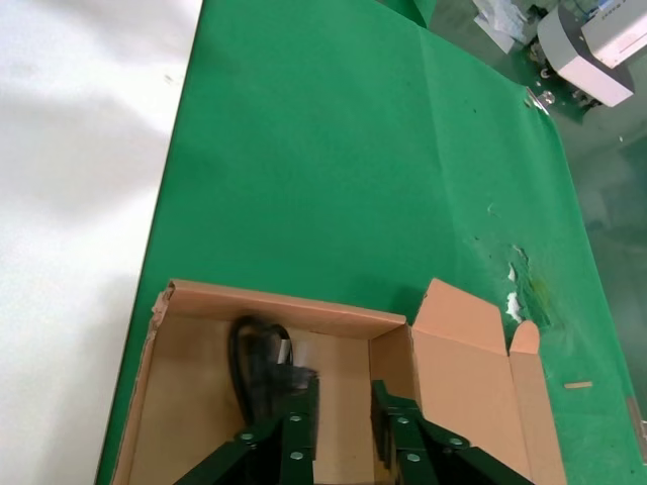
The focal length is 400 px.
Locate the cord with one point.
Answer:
(254, 355)

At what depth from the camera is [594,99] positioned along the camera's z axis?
8.297 feet

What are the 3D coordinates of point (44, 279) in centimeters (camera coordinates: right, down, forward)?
(-17.3, 2.1, 24.1)

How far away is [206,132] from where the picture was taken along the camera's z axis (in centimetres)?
34.3

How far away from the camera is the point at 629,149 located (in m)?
2.801

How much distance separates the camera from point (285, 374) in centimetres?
26.9

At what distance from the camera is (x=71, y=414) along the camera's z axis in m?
0.222

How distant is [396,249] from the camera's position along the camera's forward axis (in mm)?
397

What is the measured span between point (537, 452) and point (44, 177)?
0.480 meters

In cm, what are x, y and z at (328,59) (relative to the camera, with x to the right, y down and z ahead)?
(0.3, -21.7, 46.0)

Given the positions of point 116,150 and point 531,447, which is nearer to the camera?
point 116,150

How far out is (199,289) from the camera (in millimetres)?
238

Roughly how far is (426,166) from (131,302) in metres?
0.349

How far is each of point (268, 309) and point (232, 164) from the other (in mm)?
142

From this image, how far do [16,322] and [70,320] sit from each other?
26 mm

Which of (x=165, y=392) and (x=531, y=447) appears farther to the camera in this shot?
(x=531, y=447)

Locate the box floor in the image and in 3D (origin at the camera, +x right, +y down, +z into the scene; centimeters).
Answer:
(181, 404), at (-9.3, 10.2, 25.3)

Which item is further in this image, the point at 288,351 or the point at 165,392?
the point at 288,351

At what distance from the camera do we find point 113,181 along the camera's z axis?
0.286 meters
